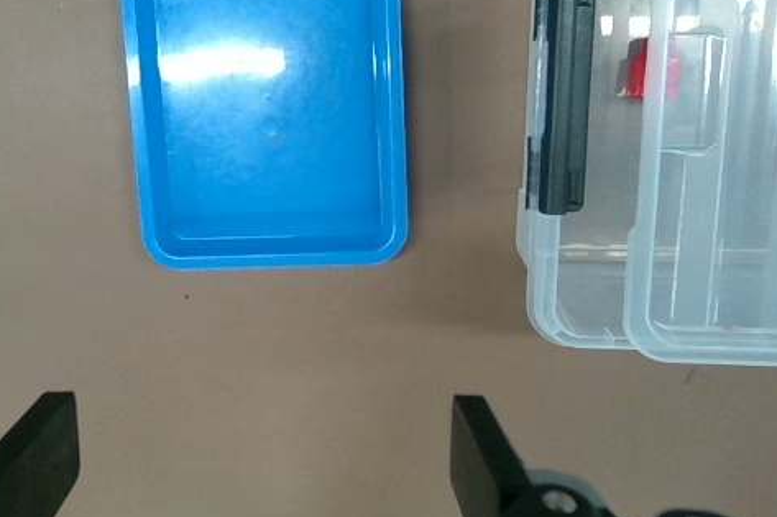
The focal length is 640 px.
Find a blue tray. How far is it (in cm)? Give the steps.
Position in the image: (263, 20)
Endpoints: (129, 95), (402, 85)
Apparent size = sqrt((402 - 129)^2 + (95 - 85)^2) = 273 px
Physical size ≈ 26.4 cm
Depth = focal length * physical size / apparent size = 640 * 26.4 / 273 = 61.9 cm
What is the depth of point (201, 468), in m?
0.70
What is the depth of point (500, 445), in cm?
12.3
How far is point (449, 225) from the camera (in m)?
0.64
